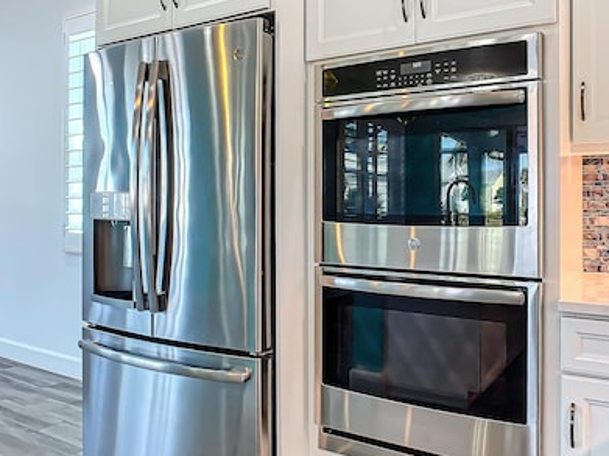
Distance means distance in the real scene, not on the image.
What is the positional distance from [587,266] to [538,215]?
2.11 feet

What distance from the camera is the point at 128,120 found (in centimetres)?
216

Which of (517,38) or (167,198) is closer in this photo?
(517,38)

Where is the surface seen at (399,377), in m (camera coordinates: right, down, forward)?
(0.32, 0.49, 1.82)

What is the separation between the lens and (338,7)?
1901 millimetres

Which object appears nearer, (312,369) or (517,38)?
(517,38)

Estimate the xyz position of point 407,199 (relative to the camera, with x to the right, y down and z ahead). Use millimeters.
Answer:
(339, -93, 1770)

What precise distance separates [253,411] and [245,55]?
1203 mm

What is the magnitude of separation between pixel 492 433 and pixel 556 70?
109 centimetres

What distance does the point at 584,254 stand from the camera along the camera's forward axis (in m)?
2.00

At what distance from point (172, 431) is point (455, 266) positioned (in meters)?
1.20

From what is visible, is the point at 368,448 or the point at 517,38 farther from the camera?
the point at 368,448

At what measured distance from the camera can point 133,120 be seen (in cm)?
212

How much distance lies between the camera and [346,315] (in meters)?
1.94

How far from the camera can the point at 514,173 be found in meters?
1.56

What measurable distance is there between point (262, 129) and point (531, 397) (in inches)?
46.7

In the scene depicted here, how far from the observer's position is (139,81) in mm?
2087

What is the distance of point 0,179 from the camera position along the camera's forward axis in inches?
173

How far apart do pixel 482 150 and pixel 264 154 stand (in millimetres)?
716

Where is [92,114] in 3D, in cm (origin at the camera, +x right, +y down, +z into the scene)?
(-85, -46, 230)

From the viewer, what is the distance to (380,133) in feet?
5.97
